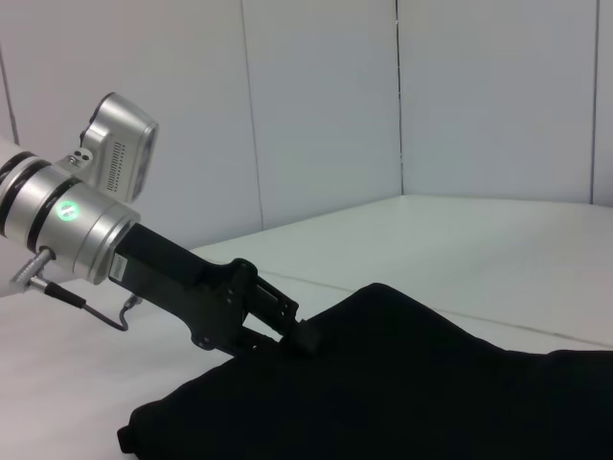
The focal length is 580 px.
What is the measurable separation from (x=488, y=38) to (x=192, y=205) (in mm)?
623

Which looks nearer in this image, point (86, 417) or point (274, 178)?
point (86, 417)

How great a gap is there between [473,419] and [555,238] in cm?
54.6

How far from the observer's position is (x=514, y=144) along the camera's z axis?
1095 mm

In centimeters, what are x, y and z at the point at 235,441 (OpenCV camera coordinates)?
(-4.6, 12.5, 34.7)

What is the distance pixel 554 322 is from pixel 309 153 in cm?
66.2

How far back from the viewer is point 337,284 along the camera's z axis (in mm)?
685

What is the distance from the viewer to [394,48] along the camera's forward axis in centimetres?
121.3

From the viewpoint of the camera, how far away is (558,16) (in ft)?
3.240

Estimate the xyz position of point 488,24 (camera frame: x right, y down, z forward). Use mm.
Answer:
(323, -381, 1077)

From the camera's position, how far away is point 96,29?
0.804 meters

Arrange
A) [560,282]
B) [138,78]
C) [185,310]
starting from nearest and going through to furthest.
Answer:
[185,310] → [560,282] → [138,78]

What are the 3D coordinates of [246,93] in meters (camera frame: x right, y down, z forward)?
(-0.111, -0.234, 0.984)

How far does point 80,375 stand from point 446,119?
90.4cm

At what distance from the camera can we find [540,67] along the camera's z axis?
1029 millimetres

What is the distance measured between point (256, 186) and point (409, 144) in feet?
1.327

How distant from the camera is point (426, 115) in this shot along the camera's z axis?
3.981ft

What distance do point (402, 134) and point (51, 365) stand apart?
0.925 metres

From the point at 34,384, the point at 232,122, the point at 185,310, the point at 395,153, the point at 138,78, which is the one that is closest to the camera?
the point at 185,310

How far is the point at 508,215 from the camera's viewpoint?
1005 mm

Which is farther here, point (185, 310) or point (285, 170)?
point (285, 170)

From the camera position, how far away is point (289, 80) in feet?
3.418

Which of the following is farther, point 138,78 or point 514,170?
point 514,170
